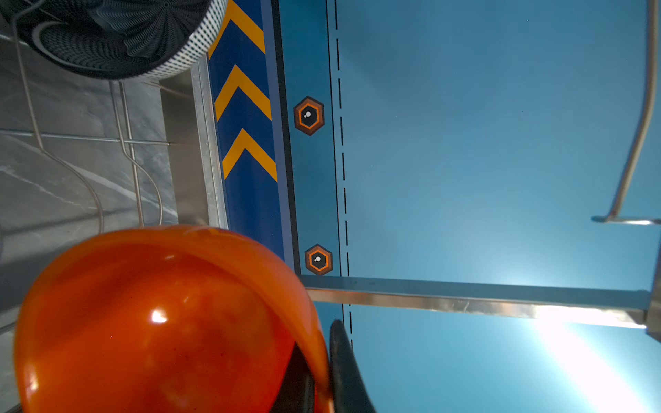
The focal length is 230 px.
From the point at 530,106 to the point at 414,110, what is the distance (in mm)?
120

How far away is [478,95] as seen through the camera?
264 mm

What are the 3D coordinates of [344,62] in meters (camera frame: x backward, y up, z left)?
(-0.297, 0.166, -0.027)

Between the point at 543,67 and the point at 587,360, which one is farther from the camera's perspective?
the point at 587,360

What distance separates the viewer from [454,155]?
281 mm

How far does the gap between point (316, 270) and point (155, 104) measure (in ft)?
0.899

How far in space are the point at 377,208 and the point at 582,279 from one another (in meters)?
0.245

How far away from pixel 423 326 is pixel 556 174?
23.7cm

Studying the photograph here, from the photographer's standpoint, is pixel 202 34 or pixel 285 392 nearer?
pixel 285 392

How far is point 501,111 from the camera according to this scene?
26.1 centimetres

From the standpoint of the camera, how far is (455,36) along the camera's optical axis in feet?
0.855

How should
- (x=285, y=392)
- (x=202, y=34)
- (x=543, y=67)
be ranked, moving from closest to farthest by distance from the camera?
(x=285, y=392)
(x=202, y=34)
(x=543, y=67)

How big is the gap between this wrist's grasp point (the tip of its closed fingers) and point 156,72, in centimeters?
14.0

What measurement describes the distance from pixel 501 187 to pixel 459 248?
0.084 meters

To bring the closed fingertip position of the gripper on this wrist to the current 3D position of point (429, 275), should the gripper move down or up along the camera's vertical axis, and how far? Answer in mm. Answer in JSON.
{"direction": "down", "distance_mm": 43}

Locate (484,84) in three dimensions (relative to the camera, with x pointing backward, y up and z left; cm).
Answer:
(-26.1, 12.3, -18.1)

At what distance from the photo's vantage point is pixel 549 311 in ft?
0.426

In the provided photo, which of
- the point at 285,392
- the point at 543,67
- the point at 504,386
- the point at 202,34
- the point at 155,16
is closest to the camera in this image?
the point at 285,392

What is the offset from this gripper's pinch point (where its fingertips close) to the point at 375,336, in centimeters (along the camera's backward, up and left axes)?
(-25.8, -14.0, -7.9)

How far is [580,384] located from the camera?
29.2 centimetres

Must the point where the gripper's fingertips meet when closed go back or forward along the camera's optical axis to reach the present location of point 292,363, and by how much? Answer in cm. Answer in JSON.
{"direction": "back", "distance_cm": 2.4}

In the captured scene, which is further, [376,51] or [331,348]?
[376,51]

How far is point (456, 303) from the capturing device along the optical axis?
0.464ft

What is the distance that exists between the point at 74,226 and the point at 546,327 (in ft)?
1.591

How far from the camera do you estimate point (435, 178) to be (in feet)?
0.957

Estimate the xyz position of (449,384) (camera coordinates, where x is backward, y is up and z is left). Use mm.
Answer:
(-338, -248, -184)

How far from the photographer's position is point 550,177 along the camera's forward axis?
0.259 metres
